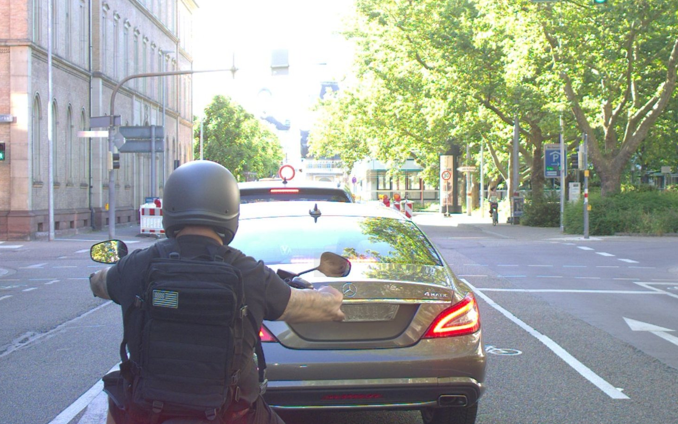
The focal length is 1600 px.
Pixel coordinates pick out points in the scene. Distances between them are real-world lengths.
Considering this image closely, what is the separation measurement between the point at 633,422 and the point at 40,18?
39.9m

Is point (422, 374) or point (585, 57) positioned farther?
point (585, 57)

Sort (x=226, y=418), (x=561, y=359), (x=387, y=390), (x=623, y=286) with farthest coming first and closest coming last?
(x=623, y=286) → (x=561, y=359) → (x=387, y=390) → (x=226, y=418)

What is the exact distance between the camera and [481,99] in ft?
256

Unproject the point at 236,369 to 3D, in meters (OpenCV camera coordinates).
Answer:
(-0.31, 0.48, 4.90)

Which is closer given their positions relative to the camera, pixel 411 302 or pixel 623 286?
pixel 411 302

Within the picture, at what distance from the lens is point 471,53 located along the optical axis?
2773 inches

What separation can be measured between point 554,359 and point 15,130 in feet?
118

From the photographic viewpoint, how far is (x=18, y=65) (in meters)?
48.4

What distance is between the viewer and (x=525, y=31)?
192 ft

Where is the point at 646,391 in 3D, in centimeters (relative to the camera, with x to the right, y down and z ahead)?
(237, 137, 1229)

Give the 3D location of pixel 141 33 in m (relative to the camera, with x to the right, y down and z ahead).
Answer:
(-8.62, -7.75, 69.82)

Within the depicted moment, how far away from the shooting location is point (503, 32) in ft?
199

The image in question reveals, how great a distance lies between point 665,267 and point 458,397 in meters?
24.7

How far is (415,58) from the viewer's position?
7581 cm

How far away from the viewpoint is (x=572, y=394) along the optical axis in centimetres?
1201

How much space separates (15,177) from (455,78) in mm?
31848

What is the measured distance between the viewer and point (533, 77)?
5902 centimetres

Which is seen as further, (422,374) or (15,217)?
(15,217)

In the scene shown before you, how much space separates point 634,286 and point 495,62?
44.3 m

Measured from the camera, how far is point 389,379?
28.4 ft

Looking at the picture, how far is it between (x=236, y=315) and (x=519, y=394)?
24.2ft

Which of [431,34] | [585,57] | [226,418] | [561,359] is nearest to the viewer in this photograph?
[226,418]
